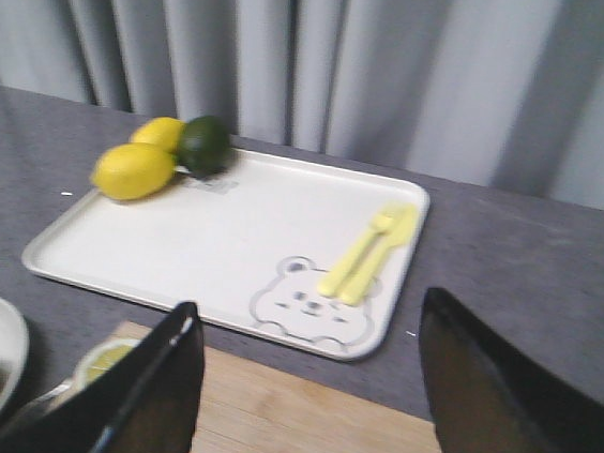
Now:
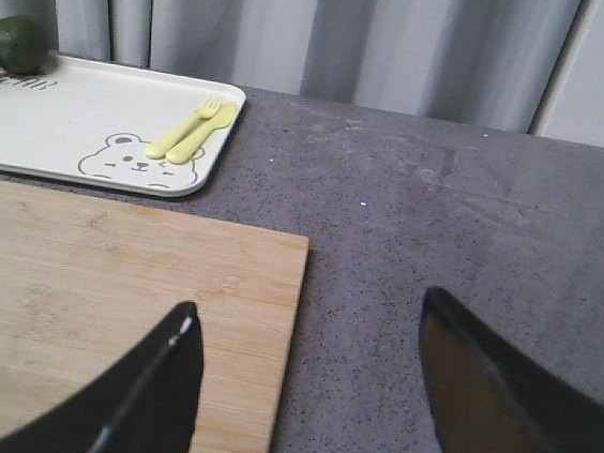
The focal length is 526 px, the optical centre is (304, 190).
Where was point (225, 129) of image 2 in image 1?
[405, 247]
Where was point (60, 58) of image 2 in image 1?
[240, 151]
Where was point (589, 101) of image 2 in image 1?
out of view
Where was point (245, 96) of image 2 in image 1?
[429, 198]
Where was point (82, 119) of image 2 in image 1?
[258, 235]
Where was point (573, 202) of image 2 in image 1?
out of view
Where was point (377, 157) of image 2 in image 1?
[593, 295]
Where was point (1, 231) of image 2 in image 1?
hidden
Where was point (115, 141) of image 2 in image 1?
[286, 269]
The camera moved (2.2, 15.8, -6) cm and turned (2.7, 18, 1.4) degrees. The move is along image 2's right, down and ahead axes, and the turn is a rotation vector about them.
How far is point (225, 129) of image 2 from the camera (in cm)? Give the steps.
Same point in image 1: (405, 247)
Lens distortion: small
With the camera's turn undone = (405, 247) rotated by (-2.7, -18, -1.4) degrees = (240, 271)
Shift in y = 271 - 129 = 142 px
Pixels from centre = 271 - 190 = 81 px
Depth = (focal length · move down - pixels from centre · move ahead) / shift = (526 · 15.8 - 81 · (-6)) / 142 = (8310.8 - (-486)) / 142 = 8796.8 / 142 = 61.9 cm
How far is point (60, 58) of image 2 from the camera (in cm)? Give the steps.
Same point in image 1: (240, 151)
Lens distortion: small
With the camera's turn undone = (240, 151) rotated by (-2.7, -18, -1.4) degrees = (59, 177)
Shift in y = 177 - 58 = 119 px
Pixels from centre = 177 - 190 = -13 px
Depth = (focal length · move down - pixels from centre · move ahead) / shift = (526 · 15.8 - (-13) · (-6)) / 119 = (8310.8 - 78) / 119 = 8232.8 / 119 = 69.2 cm
